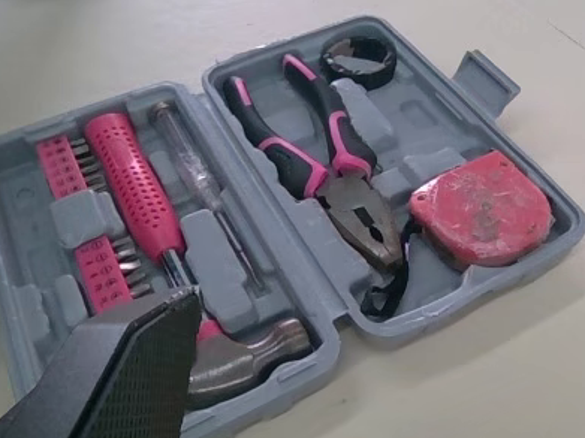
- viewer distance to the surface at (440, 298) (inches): 10.1
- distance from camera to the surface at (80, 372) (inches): 2.8
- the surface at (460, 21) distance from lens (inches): 15.7
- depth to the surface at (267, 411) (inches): 8.9
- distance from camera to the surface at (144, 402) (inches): 3.1
